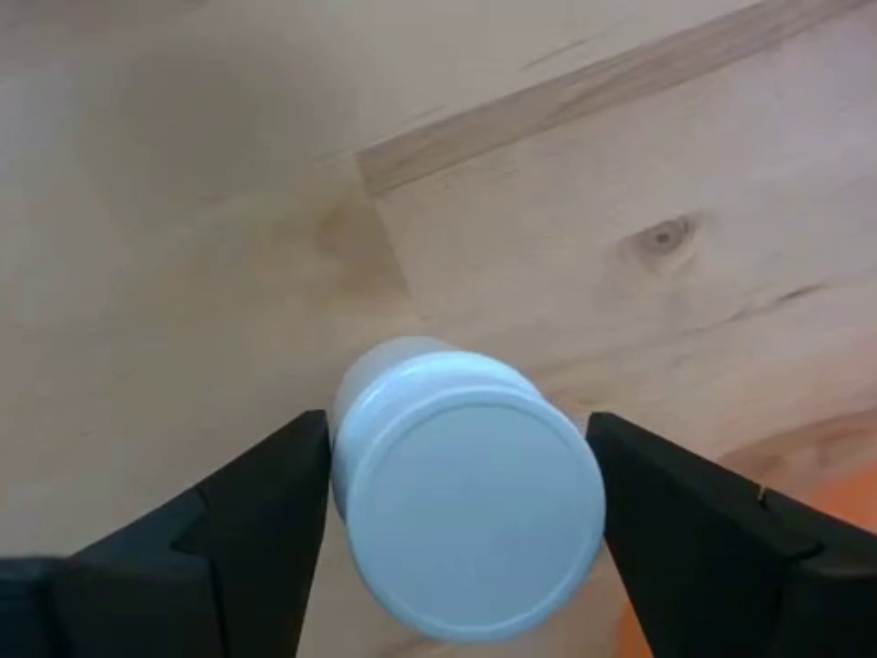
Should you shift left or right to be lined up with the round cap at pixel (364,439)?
left
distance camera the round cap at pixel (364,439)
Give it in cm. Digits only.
8.2
